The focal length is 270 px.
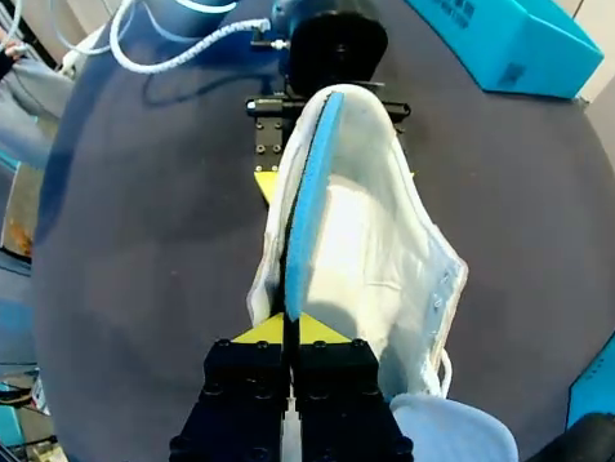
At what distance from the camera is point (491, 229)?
22.7cm

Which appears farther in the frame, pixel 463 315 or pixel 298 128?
pixel 463 315

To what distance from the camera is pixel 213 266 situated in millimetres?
220

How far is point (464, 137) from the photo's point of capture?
10.07 inches

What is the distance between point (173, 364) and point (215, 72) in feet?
1.080

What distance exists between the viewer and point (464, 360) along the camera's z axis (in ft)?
0.635

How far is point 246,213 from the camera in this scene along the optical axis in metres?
0.233

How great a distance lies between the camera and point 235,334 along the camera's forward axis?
0.204 meters

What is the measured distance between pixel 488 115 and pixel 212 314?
38.1cm

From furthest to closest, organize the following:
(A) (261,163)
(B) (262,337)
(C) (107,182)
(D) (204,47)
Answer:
(C) (107,182)
(D) (204,47)
(A) (261,163)
(B) (262,337)

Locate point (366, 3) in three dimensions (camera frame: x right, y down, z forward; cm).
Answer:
(4.3, -15.1, 13.1)

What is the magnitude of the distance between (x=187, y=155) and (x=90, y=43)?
0.527 meters

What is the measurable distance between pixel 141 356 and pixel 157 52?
1.383 ft

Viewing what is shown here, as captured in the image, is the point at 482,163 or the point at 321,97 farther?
the point at 482,163

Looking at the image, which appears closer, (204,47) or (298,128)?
(298,128)

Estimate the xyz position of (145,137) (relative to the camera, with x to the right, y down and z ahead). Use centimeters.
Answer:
(-18.8, -10.6, 26.0)

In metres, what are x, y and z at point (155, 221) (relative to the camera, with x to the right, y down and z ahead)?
(-0.146, -0.008, 0.232)

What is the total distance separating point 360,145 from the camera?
148 millimetres

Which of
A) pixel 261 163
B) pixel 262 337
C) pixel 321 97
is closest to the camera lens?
pixel 262 337

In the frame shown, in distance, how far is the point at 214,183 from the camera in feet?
0.793

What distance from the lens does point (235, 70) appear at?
28.6 cm

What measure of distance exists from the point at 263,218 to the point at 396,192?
0.123 metres

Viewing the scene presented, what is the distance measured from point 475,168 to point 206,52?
0.373m
